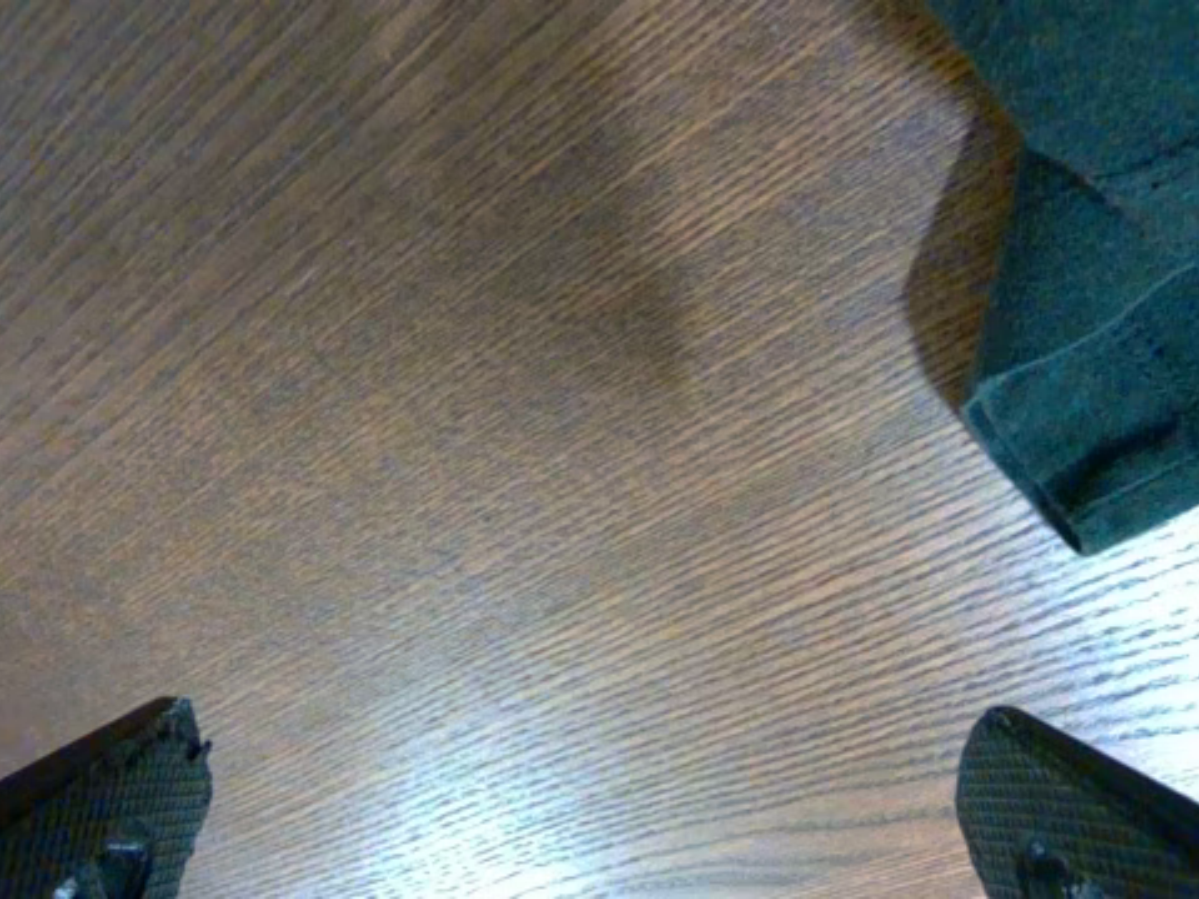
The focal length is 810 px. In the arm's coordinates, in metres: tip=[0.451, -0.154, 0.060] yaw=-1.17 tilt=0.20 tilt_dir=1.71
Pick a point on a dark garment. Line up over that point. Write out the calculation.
Dark garment: pixel (1190, 225)
Spot straight below the gripper: (648, 506)
Offset right in the image ≈ 0.067 m
Offset up in the image ≈ 0.056 m
Image right, in the arm's axes = (cos(yaw), sin(yaw)) = (cos(-1.17), sin(-1.17)) = (0.390, -0.921)
Image up, in the arm's axes = (-sin(yaw), cos(yaw)) = (0.921, 0.390)
Move = offset right × image right + offset up × image up = 0.067 × (0.390, -0.921) + 0.056 × (0.921, 0.390) = (0.078, -0.040) m
Goal = tip + move = (0.451, -0.154) + (0.078, -0.040) = (0.529, -0.194) m
Length of the move = √(0.078² + (-0.040)²) = 0.088 m
Lined up to begin with (within 0.02 m)? 0.088 ≥ 0.02, so no
